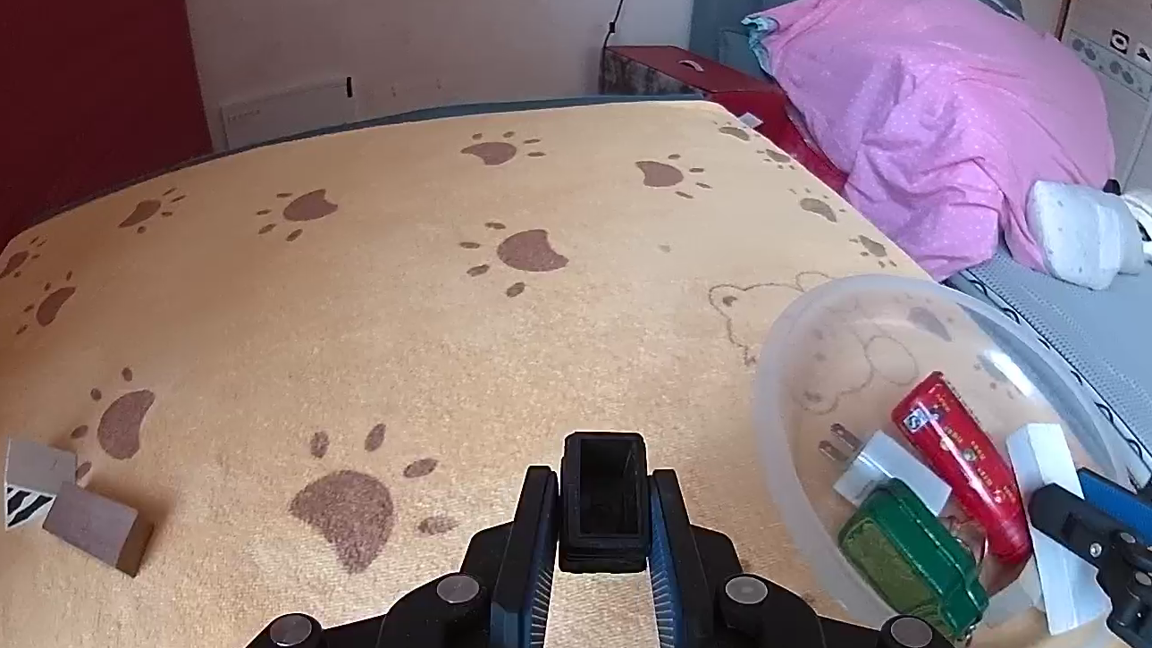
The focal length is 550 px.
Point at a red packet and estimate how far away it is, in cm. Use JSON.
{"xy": [963, 468], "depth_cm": 18.2}
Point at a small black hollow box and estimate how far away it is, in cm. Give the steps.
Position in the image: (603, 517)
Edge pixels: (604, 432), (604, 573)
Size in the image = 573 - 432 = 141 px
Actual size ≈ 3.1 cm
Depth = focal length * actual size / size in the image = 550 * 3.1 / 141 = 12.1 cm
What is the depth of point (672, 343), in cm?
26.9
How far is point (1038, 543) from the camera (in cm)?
15.5
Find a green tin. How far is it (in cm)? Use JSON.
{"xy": [910, 558], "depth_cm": 15.2}
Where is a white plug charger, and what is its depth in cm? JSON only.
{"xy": [887, 473], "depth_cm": 18.6}
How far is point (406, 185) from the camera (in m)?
0.36
